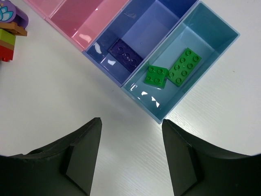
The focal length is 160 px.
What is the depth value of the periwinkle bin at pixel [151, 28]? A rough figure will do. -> about 29 centimeters
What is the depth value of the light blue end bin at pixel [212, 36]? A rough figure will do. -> about 26 centimeters
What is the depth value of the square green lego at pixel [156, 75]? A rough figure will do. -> about 27 centimeters
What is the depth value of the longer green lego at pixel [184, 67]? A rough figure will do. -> about 28 centimeters
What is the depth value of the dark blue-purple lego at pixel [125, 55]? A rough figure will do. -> about 29 centimeters
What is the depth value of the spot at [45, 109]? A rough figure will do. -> about 30 centimeters
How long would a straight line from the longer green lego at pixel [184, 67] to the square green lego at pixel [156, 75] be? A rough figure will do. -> about 5 centimeters
